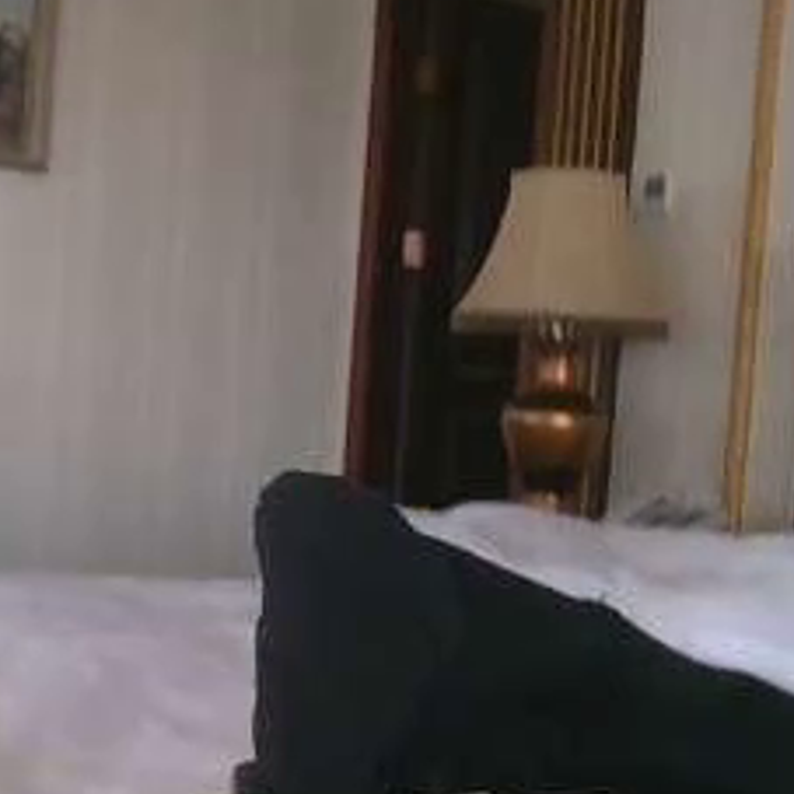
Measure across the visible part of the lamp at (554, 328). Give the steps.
True size ≈ 56.3 cm
Edges: (506, 444), (617, 180)
Apparent size = sqrt((617 - 506)^2 + (444 - 180)^2) = 286 px
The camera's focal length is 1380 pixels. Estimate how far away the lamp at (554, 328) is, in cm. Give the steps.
Distance from the camera = focal length * true size / apparent size = 1380 * 56.3 / 286 = 271.7 cm
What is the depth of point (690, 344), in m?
2.779
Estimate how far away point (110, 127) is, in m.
3.688
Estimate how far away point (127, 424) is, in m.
3.767
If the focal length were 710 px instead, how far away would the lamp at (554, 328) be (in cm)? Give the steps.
Distance from the camera = focal length * true size / apparent size = 710 * 56.3 / 286 = 139.8 cm
